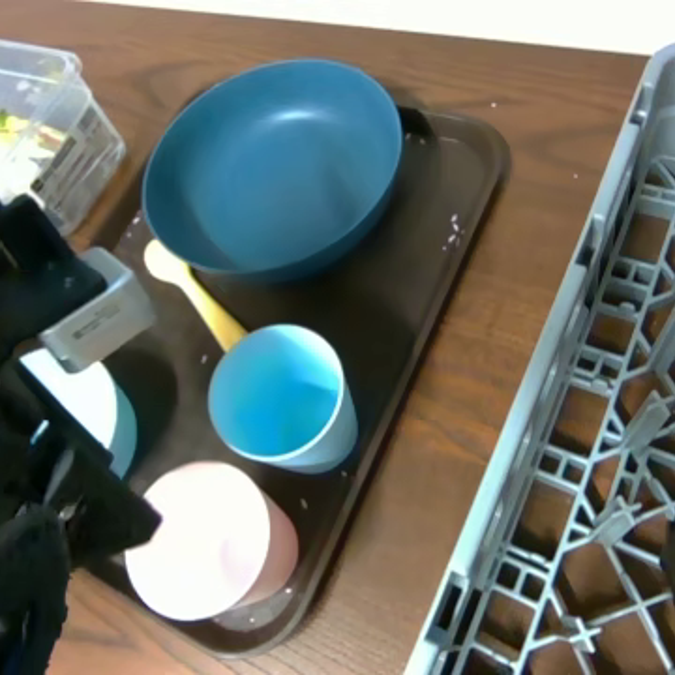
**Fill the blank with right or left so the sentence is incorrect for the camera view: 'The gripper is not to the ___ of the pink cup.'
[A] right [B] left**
[A] right

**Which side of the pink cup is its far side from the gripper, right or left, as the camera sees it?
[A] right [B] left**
[B] left

